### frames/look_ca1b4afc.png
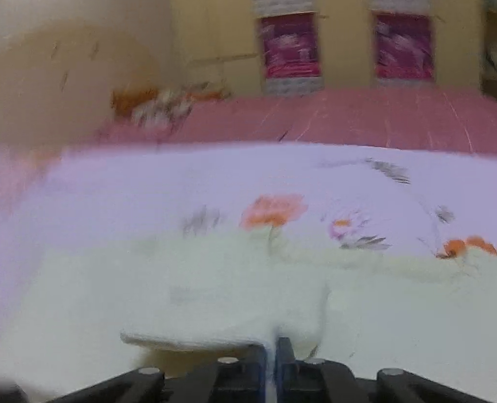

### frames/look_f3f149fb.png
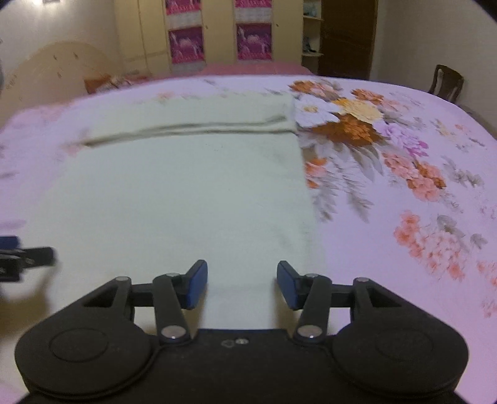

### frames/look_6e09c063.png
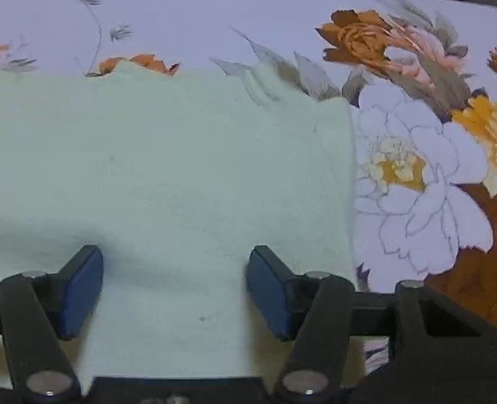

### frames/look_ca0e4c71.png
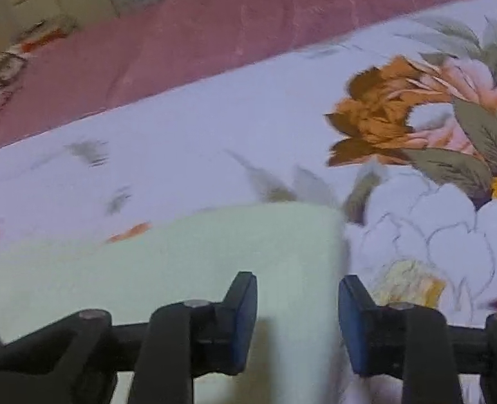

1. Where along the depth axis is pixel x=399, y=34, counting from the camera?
0.4 m.
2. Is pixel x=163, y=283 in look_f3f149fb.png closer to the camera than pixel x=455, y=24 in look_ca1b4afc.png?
Yes.
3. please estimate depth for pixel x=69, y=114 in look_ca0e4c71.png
1.3 m.
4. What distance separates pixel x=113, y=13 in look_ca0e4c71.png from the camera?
2.3 m.
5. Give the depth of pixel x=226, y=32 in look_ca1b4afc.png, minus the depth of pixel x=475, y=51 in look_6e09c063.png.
2.0 m.
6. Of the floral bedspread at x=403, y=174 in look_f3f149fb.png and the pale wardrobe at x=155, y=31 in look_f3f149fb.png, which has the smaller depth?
The floral bedspread.
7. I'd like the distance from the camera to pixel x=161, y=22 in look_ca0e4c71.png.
1.4 m.
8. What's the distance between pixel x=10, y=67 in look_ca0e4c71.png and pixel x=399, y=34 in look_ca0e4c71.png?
1.8 m.
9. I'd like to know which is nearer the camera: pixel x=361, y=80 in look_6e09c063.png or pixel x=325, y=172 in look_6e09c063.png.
Pixel x=325, y=172 in look_6e09c063.png.
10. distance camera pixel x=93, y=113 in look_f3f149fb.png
0.5 m.
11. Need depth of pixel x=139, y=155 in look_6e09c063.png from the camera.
0.2 m.
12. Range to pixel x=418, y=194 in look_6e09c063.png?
0.2 m.
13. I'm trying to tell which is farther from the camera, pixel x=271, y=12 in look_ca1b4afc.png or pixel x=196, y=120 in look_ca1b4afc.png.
Pixel x=271, y=12 in look_ca1b4afc.png.
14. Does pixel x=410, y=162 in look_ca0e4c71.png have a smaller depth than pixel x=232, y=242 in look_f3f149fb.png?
No.
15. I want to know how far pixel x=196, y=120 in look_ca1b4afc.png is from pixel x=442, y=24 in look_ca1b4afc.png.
1.7 m.
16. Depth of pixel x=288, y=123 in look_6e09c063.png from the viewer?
0.2 m.
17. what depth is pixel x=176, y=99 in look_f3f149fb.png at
0.5 m.
